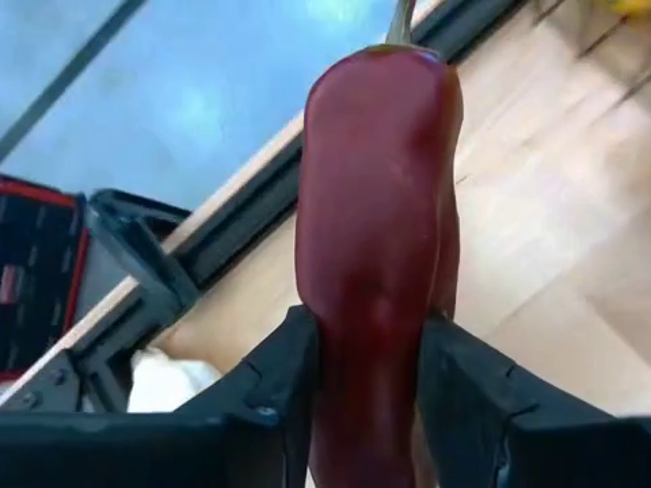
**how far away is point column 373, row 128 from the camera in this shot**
About 8.9 cm

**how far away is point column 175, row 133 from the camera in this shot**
About 129.8 cm

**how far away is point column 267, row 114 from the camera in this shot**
About 121.4 cm

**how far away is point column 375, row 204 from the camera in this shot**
About 8.8 cm

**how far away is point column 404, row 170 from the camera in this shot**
About 8.8 cm

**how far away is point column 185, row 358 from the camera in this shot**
About 22.5 cm

